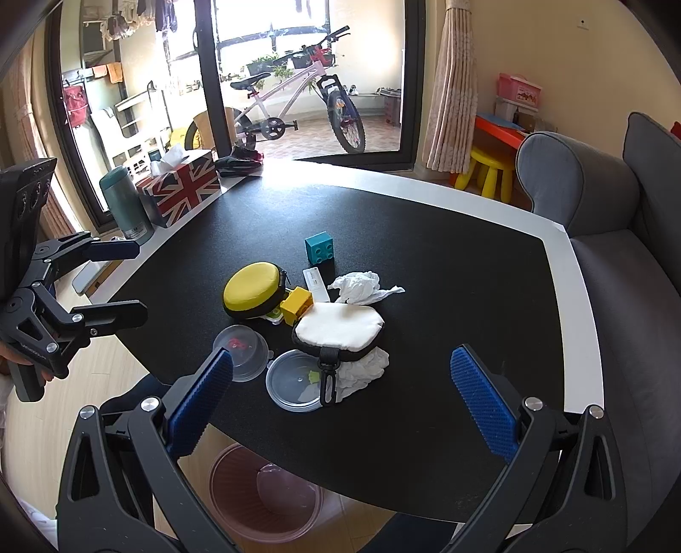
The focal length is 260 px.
more remote of the green bottle at 126,204 and the crumpled white tissue at 362,287: The green bottle
more remote of the white pouch at 341,328 and the spot at 340,133: The spot at 340,133
more remote of the Union Jack tissue box at 183,187 and the spot at 562,266: The Union Jack tissue box at 183,187
more remote of the spot at 538,299 and the spot at 524,431: The spot at 538,299
more remote of the spot at 207,118 and the spot at 342,354: The spot at 207,118
the Union Jack tissue box at 183,187 to the white pouch at 341,328 dist: 432 mm
distance from camera to the spot at 506,371: 223 mm
distance between the green bottle at 126,204 and the crumpled white tissue at 362,287: 443 mm
